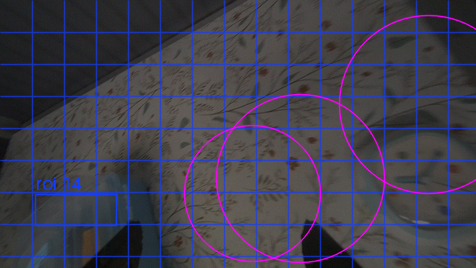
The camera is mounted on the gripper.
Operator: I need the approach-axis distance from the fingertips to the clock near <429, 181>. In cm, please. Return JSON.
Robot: {"result_cm": 8.3}
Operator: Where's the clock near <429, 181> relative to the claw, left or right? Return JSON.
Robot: {"result": "right"}
